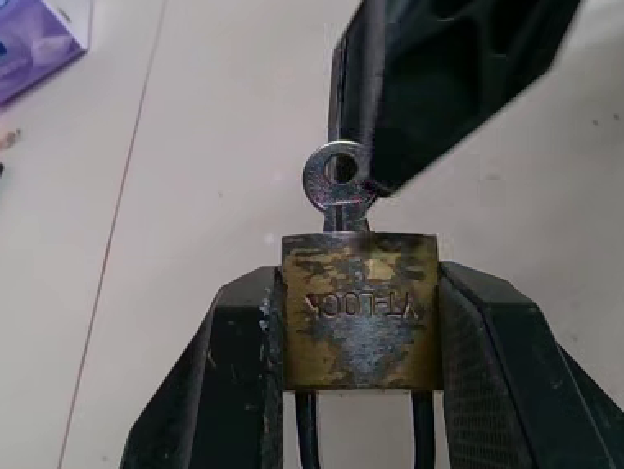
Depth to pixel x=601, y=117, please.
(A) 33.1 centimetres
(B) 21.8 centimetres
B
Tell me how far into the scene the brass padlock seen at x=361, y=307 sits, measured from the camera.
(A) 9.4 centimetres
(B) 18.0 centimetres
A
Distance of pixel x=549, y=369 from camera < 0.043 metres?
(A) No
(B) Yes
A
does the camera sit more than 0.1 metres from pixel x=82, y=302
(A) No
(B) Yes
B
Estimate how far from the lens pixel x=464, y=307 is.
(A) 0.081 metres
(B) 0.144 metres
A
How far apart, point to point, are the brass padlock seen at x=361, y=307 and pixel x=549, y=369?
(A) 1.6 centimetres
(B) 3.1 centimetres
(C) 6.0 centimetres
B
